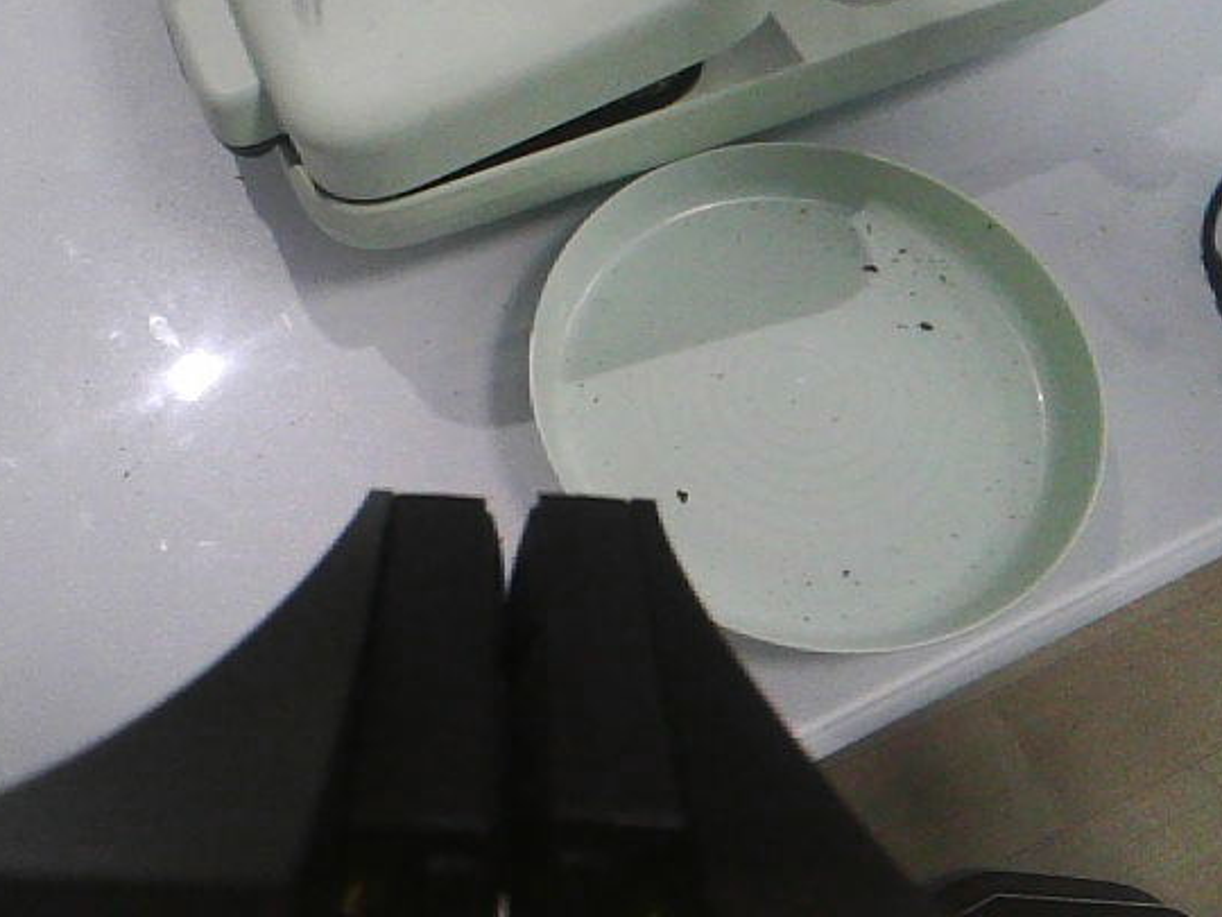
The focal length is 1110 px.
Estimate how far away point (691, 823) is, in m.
0.071
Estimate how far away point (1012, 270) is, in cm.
40.1
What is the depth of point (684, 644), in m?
0.091
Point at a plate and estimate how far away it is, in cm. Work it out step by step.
Pixel: (795, 345)
Opposite edges: (607, 203), (1039, 579)
Size in pixels = √((1039 - 607)² + (579 - 203)²) = 573 px
Actual size ≈ 18.6 cm
Distance = focal length · actual size / size in pixels = 1110 · 18.6 / 573 = 36.0 cm
